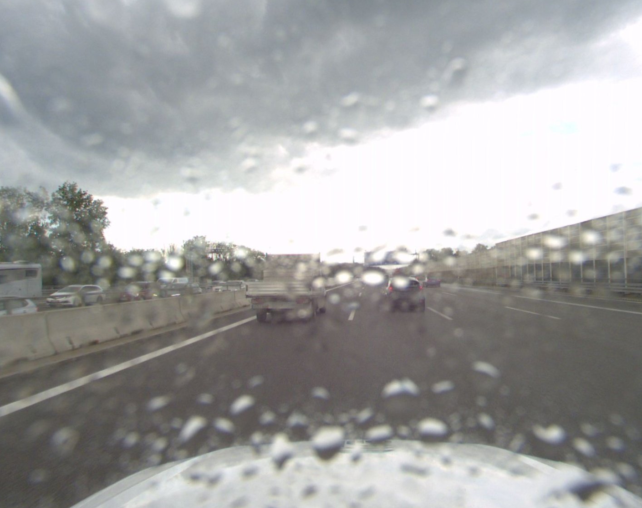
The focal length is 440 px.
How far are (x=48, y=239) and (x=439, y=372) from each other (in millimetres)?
83045

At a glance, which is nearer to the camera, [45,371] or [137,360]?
[45,371]

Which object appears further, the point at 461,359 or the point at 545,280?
the point at 545,280

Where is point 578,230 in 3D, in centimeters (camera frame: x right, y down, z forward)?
(2089, -185, 3438)

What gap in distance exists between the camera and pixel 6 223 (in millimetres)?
77399

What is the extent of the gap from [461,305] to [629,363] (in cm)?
1468

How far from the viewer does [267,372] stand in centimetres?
706

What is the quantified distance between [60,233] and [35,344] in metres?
79.6

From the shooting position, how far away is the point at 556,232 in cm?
3866

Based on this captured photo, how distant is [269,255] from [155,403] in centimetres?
955

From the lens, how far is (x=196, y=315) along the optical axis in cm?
1553

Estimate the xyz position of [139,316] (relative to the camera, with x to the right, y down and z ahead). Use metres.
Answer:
(-4.81, 1.66, 12.08)

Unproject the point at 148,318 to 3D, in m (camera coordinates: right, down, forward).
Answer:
(-4.72, 1.76, 12.50)

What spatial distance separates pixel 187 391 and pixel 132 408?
86 centimetres

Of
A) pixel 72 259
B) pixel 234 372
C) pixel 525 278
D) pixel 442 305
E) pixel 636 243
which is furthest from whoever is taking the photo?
pixel 72 259

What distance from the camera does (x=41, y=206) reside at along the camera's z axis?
265 ft

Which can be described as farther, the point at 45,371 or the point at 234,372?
the point at 45,371

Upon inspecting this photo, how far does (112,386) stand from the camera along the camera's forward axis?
651 centimetres

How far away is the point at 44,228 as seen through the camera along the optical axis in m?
74.9

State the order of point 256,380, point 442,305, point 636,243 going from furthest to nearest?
1. point 636,243
2. point 442,305
3. point 256,380

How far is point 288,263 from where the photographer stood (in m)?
14.7

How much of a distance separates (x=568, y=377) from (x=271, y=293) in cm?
771

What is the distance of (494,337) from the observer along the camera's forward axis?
10355 millimetres
